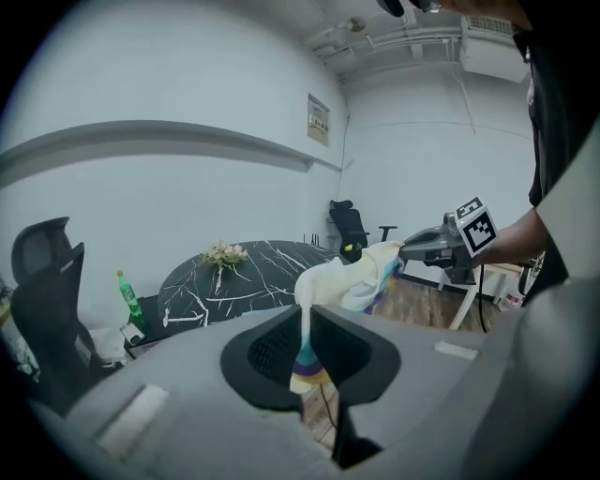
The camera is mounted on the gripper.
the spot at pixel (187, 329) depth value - 24.3 centimeters
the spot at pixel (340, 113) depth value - 170.7 centimeters
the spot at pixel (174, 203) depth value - 72.8 centimeters
